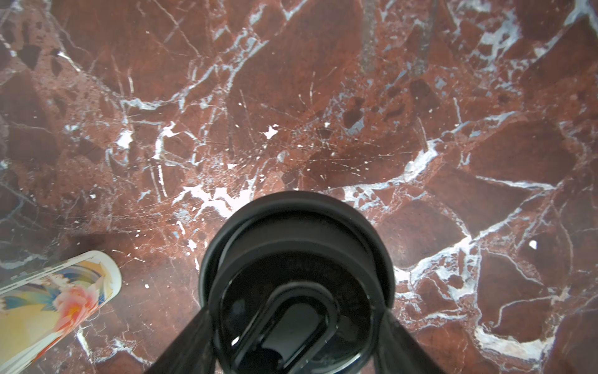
Q1. Is the black lid at (298, 259) further back in the scene than pixel (105, 302)?
A1. no

Q2. What's nearer the camera in this picture, pixel (483, 78) or pixel (165, 69)?
A2. pixel (483, 78)

Q3. What's the range from the camera to pixel (214, 78)? In cm, please.
A3. around 19.6 cm

Q4. Compare the depth of pixel (293, 103) and pixel (232, 324); which is closer to the camera?
A4. pixel (232, 324)

